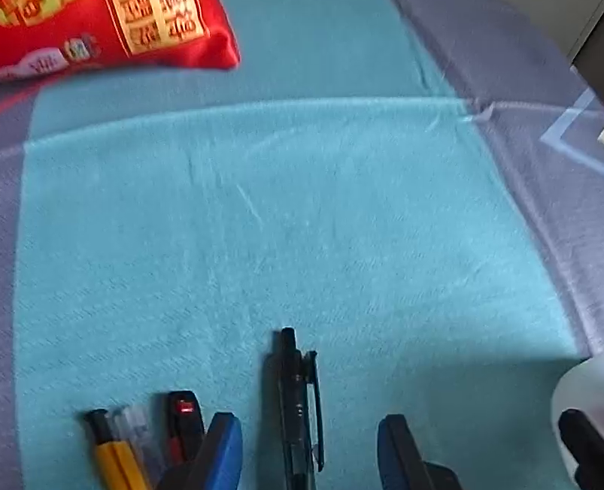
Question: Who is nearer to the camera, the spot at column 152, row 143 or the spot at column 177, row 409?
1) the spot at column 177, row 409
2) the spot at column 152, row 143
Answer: 1

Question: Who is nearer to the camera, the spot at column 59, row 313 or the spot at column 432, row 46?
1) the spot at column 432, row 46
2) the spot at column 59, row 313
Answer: 2

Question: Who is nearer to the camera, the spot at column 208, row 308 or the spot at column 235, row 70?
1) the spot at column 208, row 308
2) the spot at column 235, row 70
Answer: 1

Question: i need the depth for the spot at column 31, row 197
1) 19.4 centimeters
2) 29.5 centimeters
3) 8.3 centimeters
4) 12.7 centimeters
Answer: 1

